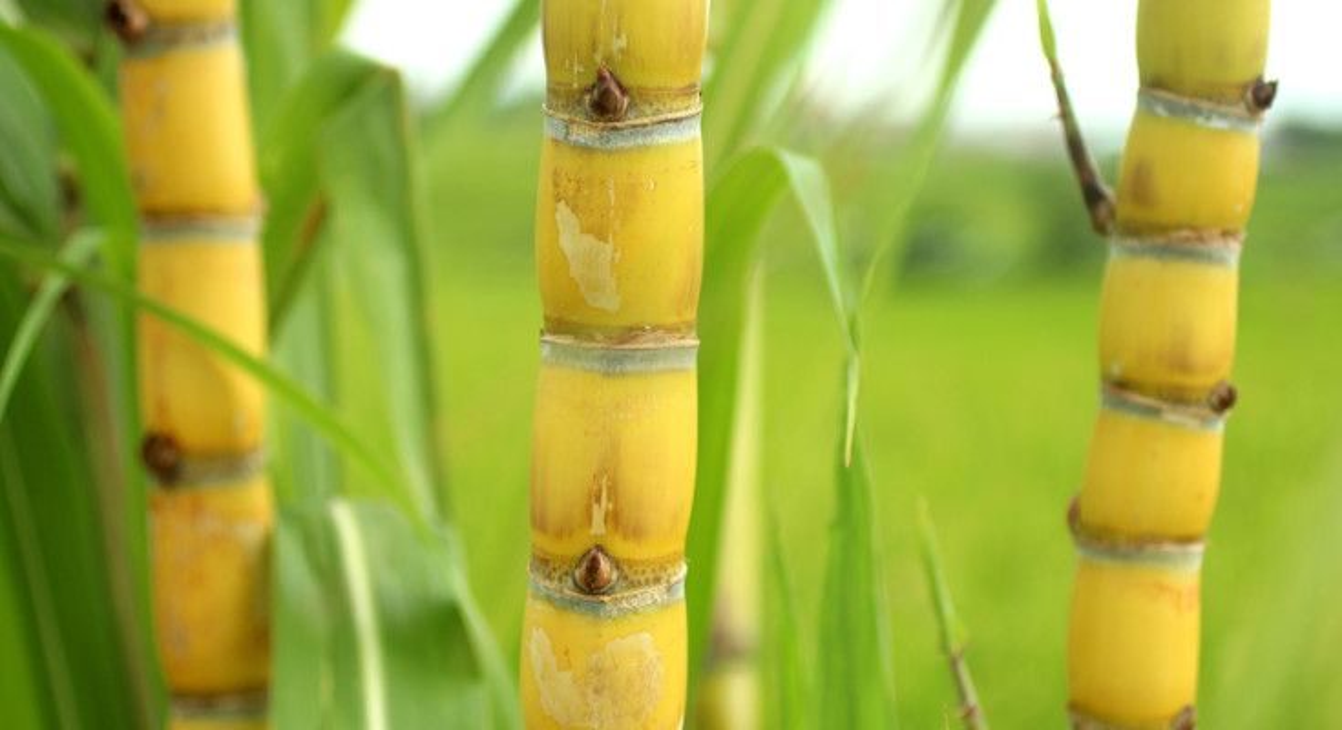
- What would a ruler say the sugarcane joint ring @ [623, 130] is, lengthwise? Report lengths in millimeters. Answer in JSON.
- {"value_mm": 33}
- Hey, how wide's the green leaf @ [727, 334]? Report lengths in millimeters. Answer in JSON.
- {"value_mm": 42}
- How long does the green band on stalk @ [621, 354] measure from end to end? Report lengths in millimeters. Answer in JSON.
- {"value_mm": 35}
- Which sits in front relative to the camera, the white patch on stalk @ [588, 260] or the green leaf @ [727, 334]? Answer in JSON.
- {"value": "white patch on stalk"}
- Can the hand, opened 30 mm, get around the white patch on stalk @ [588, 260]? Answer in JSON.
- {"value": true}
